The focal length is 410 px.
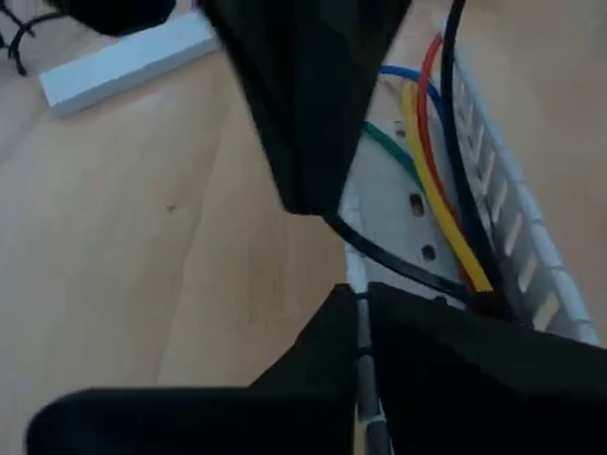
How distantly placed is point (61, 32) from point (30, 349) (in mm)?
304

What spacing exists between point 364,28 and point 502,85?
0.166 meters

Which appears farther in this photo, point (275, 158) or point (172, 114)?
point (172, 114)

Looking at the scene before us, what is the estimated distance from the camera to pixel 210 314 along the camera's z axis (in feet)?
0.524

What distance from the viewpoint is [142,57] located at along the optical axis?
0.287m

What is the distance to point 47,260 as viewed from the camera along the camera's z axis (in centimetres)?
19.3

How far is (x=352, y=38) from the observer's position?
8.2 centimetres

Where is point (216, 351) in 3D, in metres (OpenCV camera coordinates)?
(-0.031, 0.045, 0.149)

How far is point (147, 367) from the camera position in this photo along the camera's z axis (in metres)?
0.151

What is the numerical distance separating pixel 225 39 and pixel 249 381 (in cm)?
10.6

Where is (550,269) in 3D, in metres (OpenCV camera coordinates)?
(0.062, 0.011, 0.099)

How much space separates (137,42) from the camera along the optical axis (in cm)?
30.1

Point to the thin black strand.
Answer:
(405, 267)

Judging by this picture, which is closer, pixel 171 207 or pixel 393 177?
pixel 393 177

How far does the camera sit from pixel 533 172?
0.176 metres

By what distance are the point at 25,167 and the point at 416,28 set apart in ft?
0.835

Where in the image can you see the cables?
(428, 190)

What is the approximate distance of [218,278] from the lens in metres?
0.170

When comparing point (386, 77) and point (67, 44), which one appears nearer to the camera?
point (386, 77)
